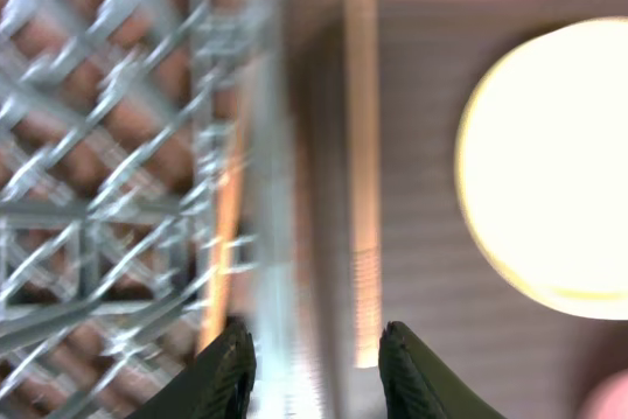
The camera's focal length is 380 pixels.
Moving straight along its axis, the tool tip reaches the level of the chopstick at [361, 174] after 15.5 centimetres.
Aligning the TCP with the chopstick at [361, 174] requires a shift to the right.
